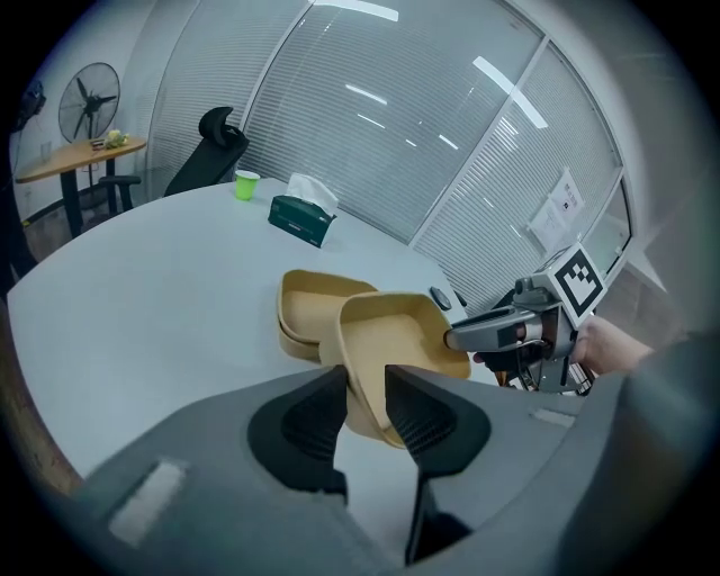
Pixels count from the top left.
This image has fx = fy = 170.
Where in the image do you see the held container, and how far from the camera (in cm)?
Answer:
(x=397, y=336), 17.2cm
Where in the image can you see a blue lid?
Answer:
The camera can't see the blue lid from here.
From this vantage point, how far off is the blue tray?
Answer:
I can't find the blue tray in this picture.
